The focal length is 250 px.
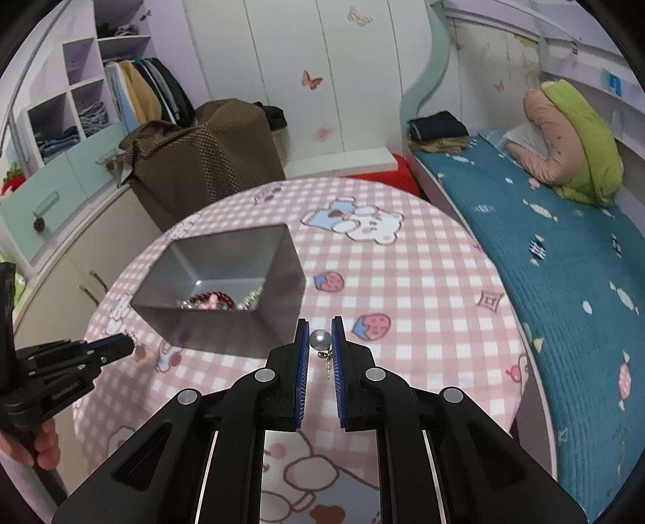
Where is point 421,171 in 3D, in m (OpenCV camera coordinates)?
(0.538, -0.503, 1.157)

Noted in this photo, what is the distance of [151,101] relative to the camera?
83.0 centimetres

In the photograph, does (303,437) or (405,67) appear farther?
(405,67)

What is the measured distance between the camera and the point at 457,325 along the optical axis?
7.13 inches

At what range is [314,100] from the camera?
1248 mm

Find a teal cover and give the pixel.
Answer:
(564, 266)

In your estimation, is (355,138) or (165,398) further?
(355,138)

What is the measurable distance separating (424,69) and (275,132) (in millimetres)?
997

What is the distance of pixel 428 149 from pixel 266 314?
4.376 feet

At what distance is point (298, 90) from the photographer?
3.959 ft

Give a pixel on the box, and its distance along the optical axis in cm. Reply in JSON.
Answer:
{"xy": [226, 290], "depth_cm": 26.9}

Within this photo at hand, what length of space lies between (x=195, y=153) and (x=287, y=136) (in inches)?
33.19

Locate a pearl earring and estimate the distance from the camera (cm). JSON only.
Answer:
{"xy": [319, 339], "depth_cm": 12.5}

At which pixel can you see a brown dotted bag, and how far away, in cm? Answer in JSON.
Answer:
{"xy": [210, 165], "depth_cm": 76.3}

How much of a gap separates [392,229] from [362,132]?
1.366m

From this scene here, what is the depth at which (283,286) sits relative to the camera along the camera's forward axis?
0.639 feet

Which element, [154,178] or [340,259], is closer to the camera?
[340,259]

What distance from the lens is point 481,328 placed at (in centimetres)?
17.1

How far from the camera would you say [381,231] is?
29.0 cm

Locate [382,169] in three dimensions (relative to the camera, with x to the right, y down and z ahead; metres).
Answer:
(0.345, -0.529, 1.235)

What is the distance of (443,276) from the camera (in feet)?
0.725
